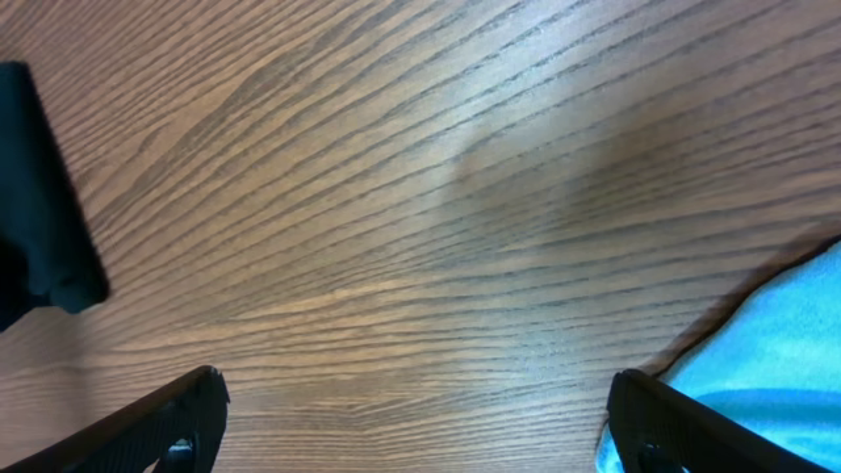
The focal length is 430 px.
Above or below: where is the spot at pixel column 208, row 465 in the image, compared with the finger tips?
The spot at pixel column 208, row 465 appears below the finger tips in the image.
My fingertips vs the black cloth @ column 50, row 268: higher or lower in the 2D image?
The fingertips are lower in the 2D image.
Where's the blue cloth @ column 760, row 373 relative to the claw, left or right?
The blue cloth @ column 760, row 373 lies to the gripper's right.
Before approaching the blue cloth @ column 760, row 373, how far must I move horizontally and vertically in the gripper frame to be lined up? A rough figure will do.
The alignment correction needed for the blue cloth @ column 760, row 373 in the gripper's frame is 14 centimeters right and 5 centimeters down.
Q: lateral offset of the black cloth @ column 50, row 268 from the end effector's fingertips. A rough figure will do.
Lining my fingers up with the black cloth @ column 50, row 268 takes a sideways move of 26 centimeters left.
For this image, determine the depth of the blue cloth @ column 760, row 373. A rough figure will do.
The z-distance from the camera to the blue cloth @ column 760, row 373 is 17 centimeters.
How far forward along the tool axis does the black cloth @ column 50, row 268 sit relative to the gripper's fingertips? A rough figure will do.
Looking down the gripper's axis, the fingertips are behind the black cloth @ column 50, row 268 by 19 centimeters.
